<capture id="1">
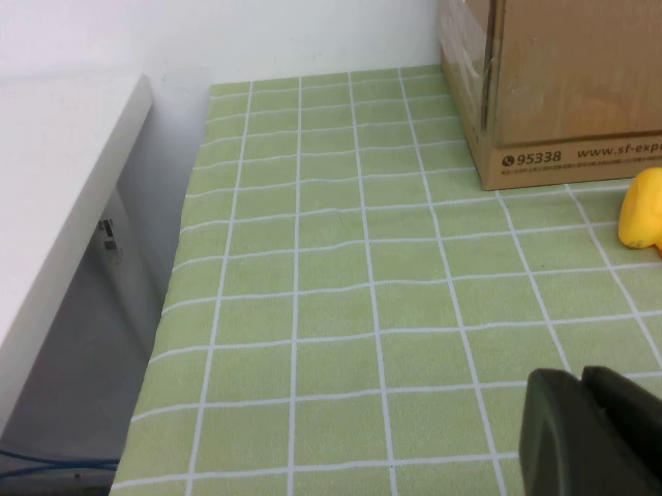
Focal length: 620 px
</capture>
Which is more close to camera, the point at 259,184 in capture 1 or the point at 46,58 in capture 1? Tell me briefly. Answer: Looks like the point at 259,184 in capture 1.
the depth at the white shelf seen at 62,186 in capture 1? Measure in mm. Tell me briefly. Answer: Estimated at 464 mm.
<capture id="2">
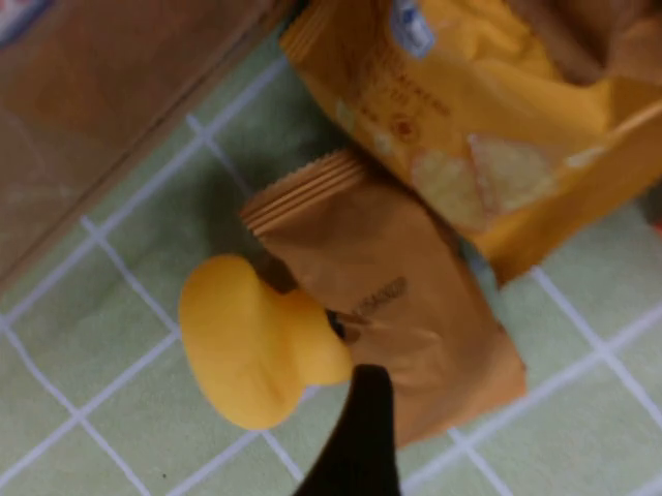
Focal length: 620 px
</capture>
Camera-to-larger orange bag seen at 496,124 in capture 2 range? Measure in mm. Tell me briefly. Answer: Roughly 128 mm.
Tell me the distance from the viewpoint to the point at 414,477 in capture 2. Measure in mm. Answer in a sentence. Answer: It's 186 mm away.
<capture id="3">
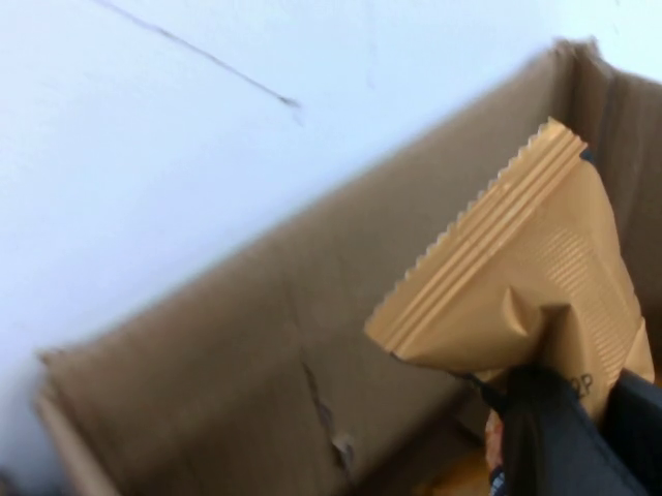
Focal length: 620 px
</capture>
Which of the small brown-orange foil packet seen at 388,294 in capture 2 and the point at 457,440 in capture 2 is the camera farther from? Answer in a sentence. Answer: I think the point at 457,440 in capture 2.
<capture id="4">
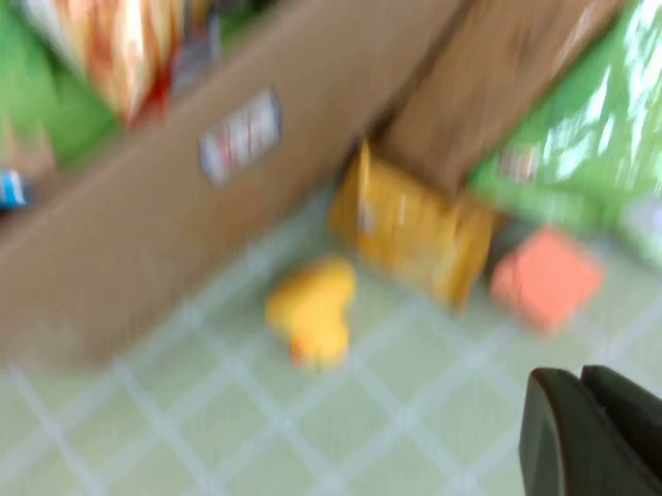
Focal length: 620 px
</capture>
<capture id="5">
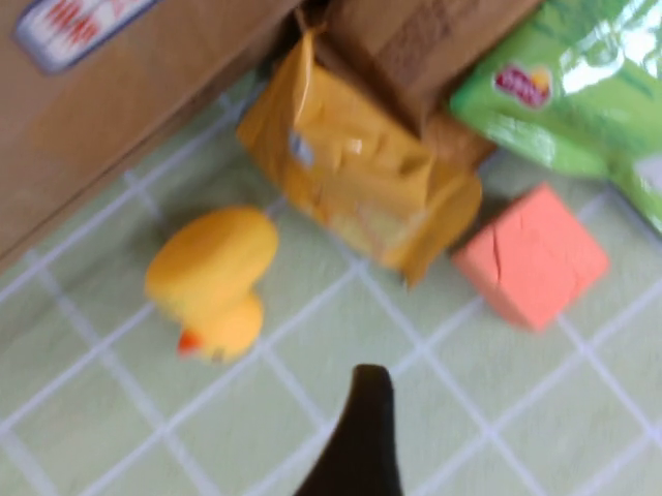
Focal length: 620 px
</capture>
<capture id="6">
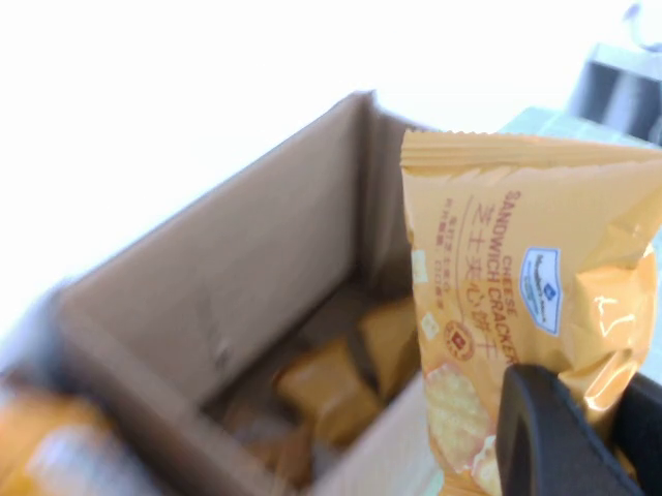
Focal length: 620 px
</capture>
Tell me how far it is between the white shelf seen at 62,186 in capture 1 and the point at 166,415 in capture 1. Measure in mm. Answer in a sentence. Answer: That's roughly 224 mm.
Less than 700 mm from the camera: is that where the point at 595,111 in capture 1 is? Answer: yes
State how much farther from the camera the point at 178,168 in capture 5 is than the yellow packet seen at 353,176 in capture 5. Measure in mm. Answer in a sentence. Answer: The gap is 40 mm.
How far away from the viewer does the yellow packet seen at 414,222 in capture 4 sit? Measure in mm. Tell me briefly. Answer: Approximately 289 mm.
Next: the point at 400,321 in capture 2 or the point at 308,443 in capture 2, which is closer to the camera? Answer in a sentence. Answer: The point at 400,321 in capture 2 is closer to the camera.
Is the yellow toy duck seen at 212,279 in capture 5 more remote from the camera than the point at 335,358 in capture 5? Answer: no
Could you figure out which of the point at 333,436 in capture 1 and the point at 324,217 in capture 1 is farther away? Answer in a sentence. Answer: The point at 324,217 in capture 1 is more distant.
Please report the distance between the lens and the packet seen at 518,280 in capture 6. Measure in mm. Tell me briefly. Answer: Estimated at 95 mm.
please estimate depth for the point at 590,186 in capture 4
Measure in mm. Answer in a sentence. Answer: It's about 275 mm away.
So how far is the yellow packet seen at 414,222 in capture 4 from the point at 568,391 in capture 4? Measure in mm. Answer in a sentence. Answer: The distance is about 195 mm.
